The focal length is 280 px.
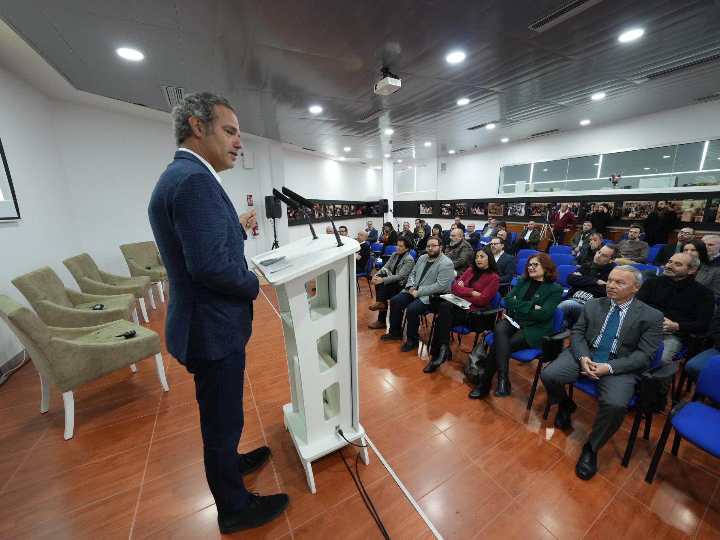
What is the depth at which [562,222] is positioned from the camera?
23.7 feet

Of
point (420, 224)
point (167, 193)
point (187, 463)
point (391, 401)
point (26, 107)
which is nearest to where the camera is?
point (167, 193)

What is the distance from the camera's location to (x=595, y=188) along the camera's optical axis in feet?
23.0

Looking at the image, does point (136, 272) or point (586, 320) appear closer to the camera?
point (586, 320)

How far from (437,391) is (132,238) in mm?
6299

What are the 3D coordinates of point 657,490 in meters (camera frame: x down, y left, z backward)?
(1.32, -1.79, -1.60)

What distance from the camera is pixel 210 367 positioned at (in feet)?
3.94

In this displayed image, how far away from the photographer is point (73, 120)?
489 centimetres

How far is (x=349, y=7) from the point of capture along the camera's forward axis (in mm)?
2445

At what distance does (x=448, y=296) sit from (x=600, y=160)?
718cm

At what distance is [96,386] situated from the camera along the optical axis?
2.84m

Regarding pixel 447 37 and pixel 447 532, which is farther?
pixel 447 37

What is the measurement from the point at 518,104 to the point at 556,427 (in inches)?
208

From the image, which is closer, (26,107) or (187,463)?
(187,463)

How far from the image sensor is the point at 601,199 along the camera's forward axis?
22.3ft

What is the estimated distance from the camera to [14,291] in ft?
10.3

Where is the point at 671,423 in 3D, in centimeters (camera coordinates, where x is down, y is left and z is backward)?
(89, -182, -155)

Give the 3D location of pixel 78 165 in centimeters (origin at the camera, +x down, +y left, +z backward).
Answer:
(-178, 474, -499)

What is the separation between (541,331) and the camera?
2.37 m

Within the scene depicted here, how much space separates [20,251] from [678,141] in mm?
11022

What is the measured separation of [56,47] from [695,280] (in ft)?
23.1

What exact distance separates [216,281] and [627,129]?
921cm

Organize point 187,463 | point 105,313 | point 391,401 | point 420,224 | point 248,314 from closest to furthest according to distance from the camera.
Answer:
1. point 248,314
2. point 187,463
3. point 391,401
4. point 105,313
5. point 420,224
